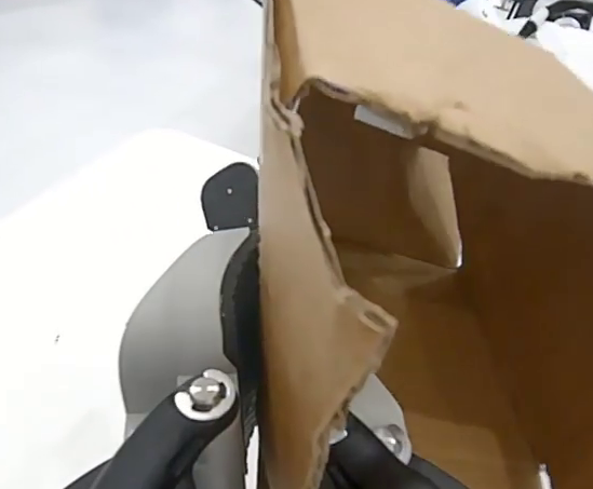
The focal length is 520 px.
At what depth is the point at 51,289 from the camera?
456 millimetres

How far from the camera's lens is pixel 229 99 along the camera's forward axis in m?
2.808

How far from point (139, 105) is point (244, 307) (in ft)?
8.377

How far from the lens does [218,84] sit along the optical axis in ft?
9.621

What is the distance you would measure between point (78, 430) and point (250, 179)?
229 mm

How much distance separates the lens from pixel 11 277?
0.455 m

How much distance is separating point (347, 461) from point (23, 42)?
3.146 meters

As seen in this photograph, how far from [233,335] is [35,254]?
460 millimetres

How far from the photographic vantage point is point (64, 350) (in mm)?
408

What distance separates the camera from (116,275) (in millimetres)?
495

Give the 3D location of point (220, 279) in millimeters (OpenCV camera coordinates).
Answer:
(-15, 7, 105)

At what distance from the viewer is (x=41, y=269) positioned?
474 mm

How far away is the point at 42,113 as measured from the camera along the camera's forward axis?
211.8cm

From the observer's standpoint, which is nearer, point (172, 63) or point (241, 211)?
point (241, 211)

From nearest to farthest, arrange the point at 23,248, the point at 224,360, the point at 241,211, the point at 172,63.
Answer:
the point at 224,360 < the point at 241,211 < the point at 23,248 < the point at 172,63

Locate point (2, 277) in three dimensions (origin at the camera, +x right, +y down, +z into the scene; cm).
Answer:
(-26.8, 3.0, 45.2)

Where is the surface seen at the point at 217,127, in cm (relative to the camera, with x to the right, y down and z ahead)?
(-37.7, -55.6, 249.7)

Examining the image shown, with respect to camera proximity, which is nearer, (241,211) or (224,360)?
(224,360)

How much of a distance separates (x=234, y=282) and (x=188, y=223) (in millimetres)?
500

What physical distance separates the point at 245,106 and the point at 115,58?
0.767m

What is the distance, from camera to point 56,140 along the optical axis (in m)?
1.994

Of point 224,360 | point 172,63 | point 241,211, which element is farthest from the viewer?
point 172,63
